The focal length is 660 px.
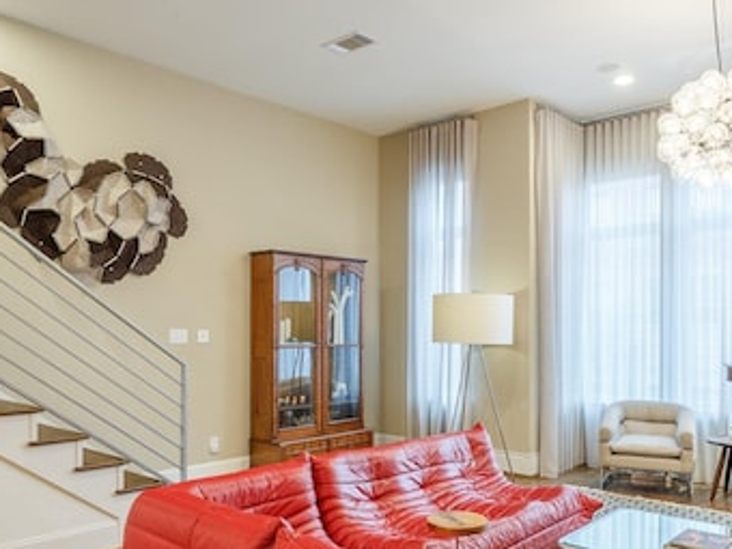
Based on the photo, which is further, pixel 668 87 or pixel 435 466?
pixel 668 87

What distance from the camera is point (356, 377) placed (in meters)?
6.39

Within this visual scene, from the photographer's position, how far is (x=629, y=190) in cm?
617

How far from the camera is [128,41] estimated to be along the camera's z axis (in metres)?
5.01

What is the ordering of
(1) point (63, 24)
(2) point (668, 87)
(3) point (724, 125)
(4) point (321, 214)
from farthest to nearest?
1. (4) point (321, 214)
2. (2) point (668, 87)
3. (1) point (63, 24)
4. (3) point (724, 125)

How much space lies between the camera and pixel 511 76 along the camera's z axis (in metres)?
5.55

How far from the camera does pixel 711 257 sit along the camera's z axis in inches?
221

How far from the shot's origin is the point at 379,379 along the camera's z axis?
23.1ft

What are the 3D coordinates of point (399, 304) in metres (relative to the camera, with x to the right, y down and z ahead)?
(0.36, 0.34, 6.98)

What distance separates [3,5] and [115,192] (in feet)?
4.31

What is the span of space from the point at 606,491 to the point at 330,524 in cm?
293

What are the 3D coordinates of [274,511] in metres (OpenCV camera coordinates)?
(-0.43, 1.11, 3.03)

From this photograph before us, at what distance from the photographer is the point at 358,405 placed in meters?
6.35

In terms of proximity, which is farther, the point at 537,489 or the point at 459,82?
the point at 459,82

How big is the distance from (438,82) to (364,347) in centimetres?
263

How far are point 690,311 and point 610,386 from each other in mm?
976

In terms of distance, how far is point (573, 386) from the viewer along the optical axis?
20.2 feet

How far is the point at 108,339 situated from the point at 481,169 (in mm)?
3614

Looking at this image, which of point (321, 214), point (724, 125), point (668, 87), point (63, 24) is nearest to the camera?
point (724, 125)

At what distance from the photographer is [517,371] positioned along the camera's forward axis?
19.6 ft

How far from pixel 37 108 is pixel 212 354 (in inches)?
87.5

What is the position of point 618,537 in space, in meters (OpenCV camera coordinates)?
(1.19, 1.23, 2.98)

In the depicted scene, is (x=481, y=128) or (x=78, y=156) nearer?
(x=78, y=156)
